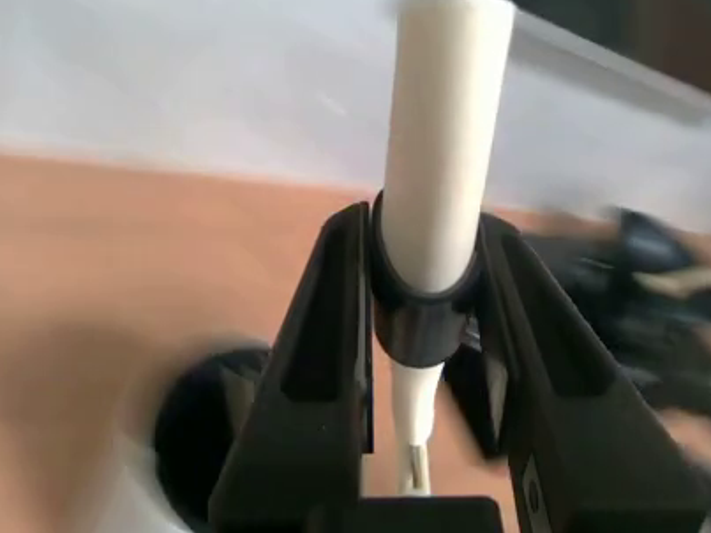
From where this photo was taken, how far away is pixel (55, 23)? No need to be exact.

60 centimetres

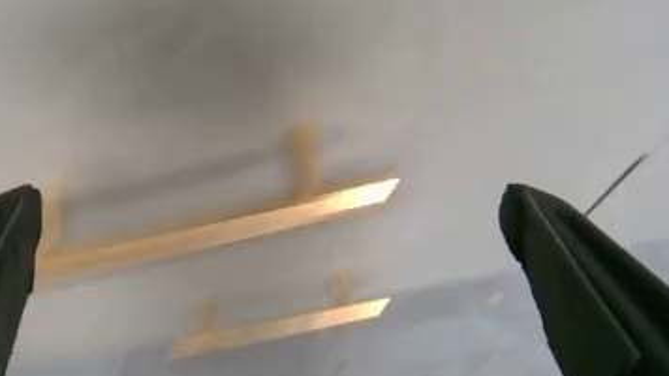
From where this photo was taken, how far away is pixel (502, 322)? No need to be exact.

63 centimetres

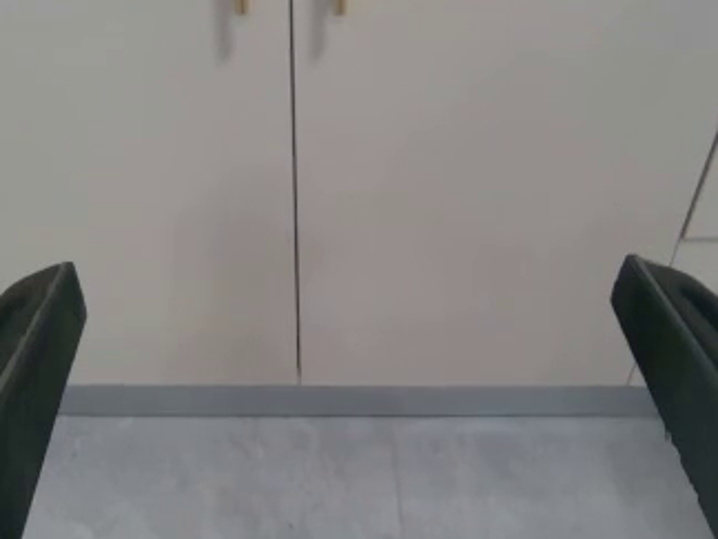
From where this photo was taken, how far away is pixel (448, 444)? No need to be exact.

98 centimetres

